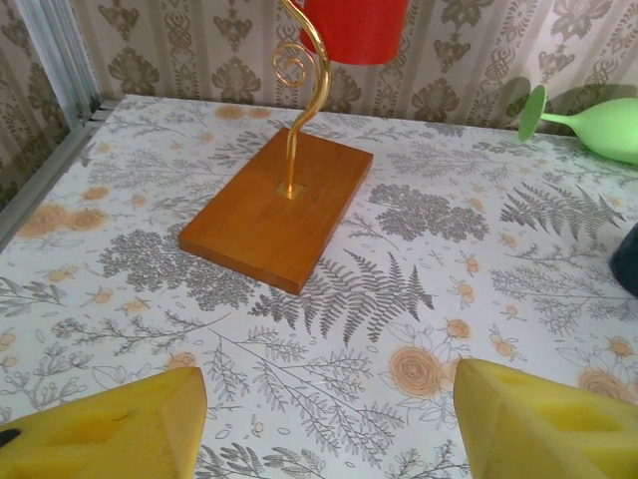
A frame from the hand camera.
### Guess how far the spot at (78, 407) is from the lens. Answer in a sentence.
The distance between the lens and the spot at (78, 407) is 0.072 m.

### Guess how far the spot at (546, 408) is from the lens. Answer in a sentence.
The distance between the lens and the spot at (546, 408) is 0.070 m.

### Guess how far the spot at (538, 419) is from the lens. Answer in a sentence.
The distance between the lens and the spot at (538, 419) is 0.064 m.

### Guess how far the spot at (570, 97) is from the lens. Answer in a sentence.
The distance between the lens and the spot at (570, 97) is 0.545 m.

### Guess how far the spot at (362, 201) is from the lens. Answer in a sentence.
The distance between the lens and the spot at (362, 201) is 0.426 m.

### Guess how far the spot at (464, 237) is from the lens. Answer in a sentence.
The distance between the lens and the spot at (464, 237) is 0.401 m.

